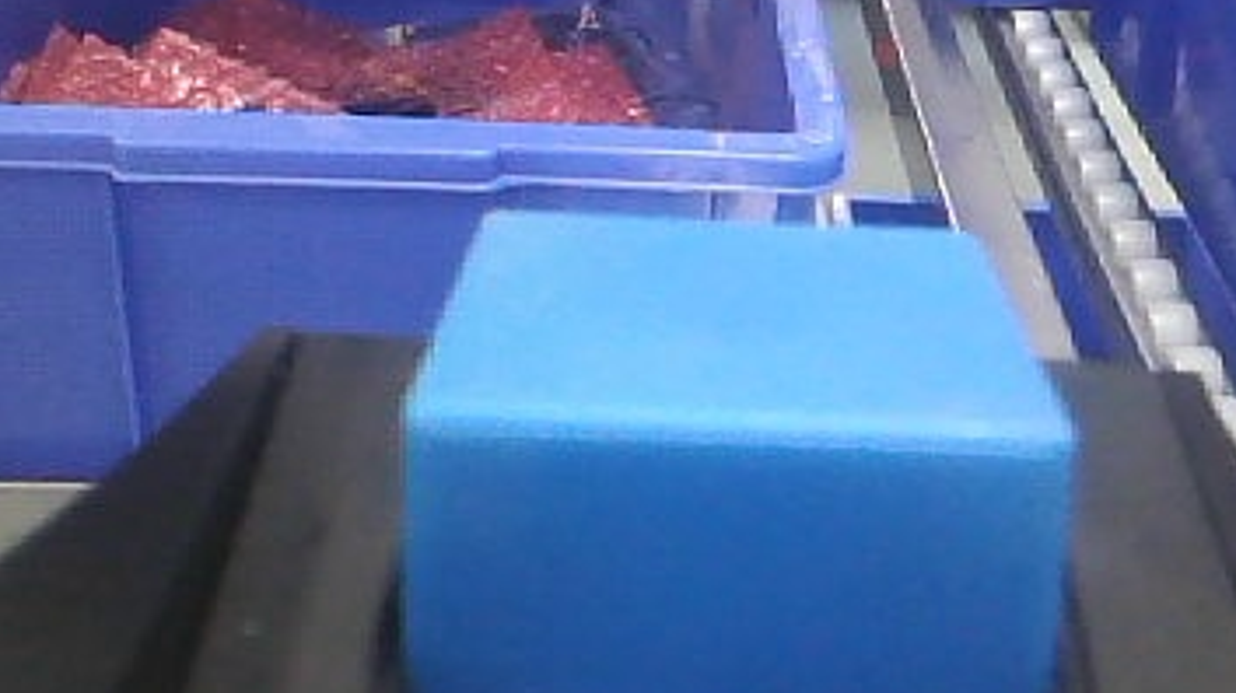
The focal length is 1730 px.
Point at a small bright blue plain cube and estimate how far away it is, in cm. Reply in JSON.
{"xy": [733, 582], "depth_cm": 8.8}
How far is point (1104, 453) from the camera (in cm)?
10.5
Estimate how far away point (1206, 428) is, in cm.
11.1
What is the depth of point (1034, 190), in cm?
94.1
